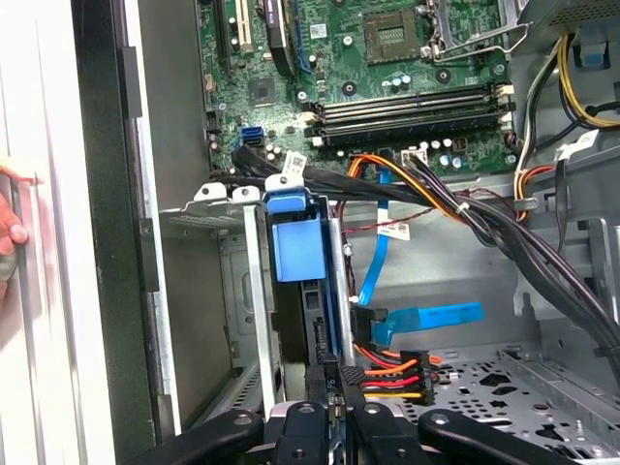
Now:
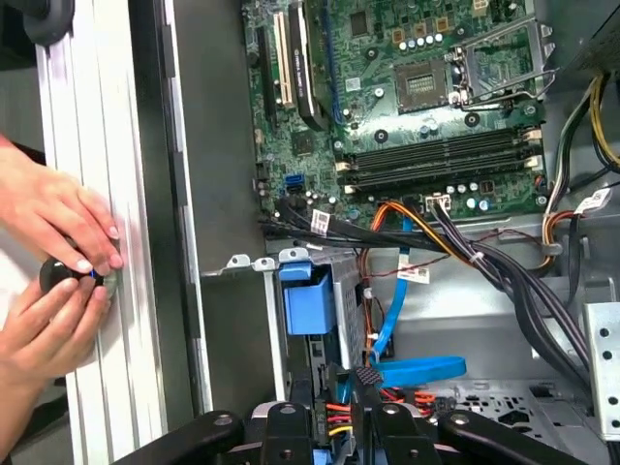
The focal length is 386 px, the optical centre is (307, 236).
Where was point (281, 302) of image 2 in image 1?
[266, 243]
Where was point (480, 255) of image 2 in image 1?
[466, 205]
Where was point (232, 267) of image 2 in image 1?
[201, 200]
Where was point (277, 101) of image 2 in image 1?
[233, 42]
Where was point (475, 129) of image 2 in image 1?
[446, 85]
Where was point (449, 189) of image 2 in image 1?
[423, 145]
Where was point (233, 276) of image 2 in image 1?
[185, 235]
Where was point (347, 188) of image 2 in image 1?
[315, 140]
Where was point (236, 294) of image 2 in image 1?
[188, 258]
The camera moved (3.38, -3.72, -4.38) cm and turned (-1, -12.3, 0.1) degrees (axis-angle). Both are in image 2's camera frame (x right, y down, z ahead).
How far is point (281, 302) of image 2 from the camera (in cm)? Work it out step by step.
Same point in image 1: (266, 243)
Lens distortion: small
Corrected for the turn = (266, 243) rotated by (1, 12.3, -0.1) degrees = (349, 236)
Shift in x = 349 - 281 = 68 px
Pixels from centre = 349 - 307 = 42 px
Depth = (focal length × move right - pixels from centre × move ahead) / shift = (386 × 3.38 - 42 × (-4.38)) / 68 = (1304.68 - (-183.96)) / 68 = 1488.64 / 68 = 21.9 cm
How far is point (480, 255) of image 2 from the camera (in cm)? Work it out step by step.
Same point in image 1: (466, 205)
Lens distortion: small
Corrected for the turn = (466, 205) rotated by (1, 12.3, -0.1) degrees = (574, 193)
Shift in x = 574 - 480 = 94 px
Pixels from centre = 574 - 307 = 267 px
Depth = (focal length × move right - pixels from centre × move ahead) / shift = (386 × 3.38 - 267 × (-4.38)) / 94 = (1304.68 - (-1169.46)) / 94 = 2474.14 / 94 = 26.3 cm
